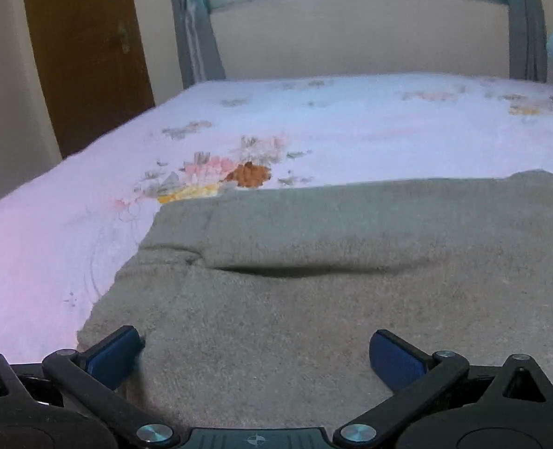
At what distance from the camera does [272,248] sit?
0.183 m

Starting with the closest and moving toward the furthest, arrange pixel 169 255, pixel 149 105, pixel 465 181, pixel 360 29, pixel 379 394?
pixel 379 394
pixel 169 255
pixel 465 181
pixel 360 29
pixel 149 105

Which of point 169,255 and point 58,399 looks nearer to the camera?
point 58,399

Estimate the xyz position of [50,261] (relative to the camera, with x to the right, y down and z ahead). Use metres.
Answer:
(-0.191, 0.029, 0.249)

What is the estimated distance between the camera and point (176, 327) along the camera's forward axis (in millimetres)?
134

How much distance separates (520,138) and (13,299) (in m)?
0.589

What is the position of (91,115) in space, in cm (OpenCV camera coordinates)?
(-107.2, -66.3, 176.7)

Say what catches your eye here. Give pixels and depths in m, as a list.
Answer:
- brown wooden door (85, 35): 1.523 m
- pants (373, 263): 0.174 m
- pink floral bedsheet (23, 263): 0.250 m

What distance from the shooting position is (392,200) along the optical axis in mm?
223

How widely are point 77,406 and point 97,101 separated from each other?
2066mm

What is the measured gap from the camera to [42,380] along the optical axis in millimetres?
71

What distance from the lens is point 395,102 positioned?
0.601 m

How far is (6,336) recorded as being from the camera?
16.9cm

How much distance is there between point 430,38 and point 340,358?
170.4 cm

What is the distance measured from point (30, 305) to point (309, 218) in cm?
20.3

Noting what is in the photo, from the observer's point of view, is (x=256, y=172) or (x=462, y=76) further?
(x=462, y=76)

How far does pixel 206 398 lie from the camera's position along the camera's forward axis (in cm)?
10.9

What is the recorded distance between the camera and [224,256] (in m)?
0.180
